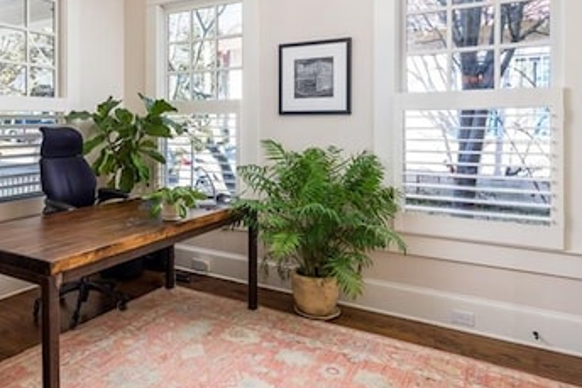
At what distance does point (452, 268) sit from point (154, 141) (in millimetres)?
2381

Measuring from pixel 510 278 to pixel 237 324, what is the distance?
1620 mm

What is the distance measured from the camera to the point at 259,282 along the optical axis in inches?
145

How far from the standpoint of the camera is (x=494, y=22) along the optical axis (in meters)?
2.95

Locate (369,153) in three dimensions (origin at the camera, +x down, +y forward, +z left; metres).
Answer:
(-0.29, 3.23, -0.49)

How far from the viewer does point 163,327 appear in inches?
112

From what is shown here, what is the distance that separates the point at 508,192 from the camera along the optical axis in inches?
118

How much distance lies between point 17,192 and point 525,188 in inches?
131

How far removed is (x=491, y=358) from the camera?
2.86 m

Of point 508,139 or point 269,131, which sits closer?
point 508,139

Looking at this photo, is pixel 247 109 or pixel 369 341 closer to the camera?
pixel 369 341

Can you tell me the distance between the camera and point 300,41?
334 centimetres

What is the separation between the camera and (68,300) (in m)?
3.21

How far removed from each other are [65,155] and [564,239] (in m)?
3.16

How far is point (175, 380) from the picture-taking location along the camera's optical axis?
230 centimetres

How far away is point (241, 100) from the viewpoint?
142 inches

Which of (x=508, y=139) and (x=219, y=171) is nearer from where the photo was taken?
(x=508, y=139)

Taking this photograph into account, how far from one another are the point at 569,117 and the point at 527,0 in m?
0.71

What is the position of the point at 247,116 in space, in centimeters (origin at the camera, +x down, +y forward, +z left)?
(-62, 358, 35)

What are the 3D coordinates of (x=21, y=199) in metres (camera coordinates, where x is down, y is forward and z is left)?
(0.05, 3.16, 2.00)

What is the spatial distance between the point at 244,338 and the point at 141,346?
0.59 metres
